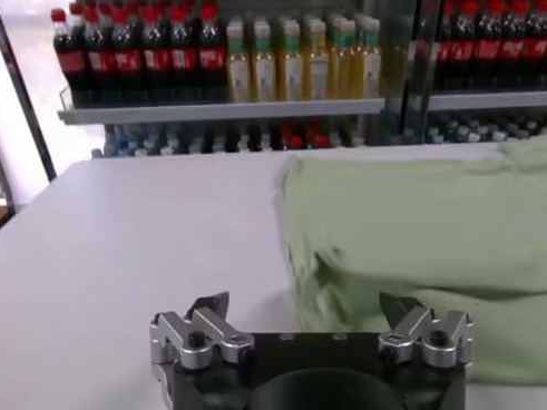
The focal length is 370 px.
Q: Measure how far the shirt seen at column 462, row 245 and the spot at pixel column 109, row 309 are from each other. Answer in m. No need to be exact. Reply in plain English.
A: They're about 0.30 metres apart.
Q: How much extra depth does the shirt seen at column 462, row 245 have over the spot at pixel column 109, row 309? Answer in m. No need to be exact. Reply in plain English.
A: 0.05 metres, approximately.
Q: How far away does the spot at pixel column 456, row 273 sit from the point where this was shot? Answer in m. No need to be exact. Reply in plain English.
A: The depth is 0.29 metres.
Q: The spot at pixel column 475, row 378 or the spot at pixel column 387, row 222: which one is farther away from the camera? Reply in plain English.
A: The spot at pixel column 387, row 222 is farther.
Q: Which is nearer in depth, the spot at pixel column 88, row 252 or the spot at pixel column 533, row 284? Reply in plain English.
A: It's the spot at pixel column 533, row 284.
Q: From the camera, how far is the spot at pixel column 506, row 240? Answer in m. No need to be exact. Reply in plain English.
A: About 0.33 metres.
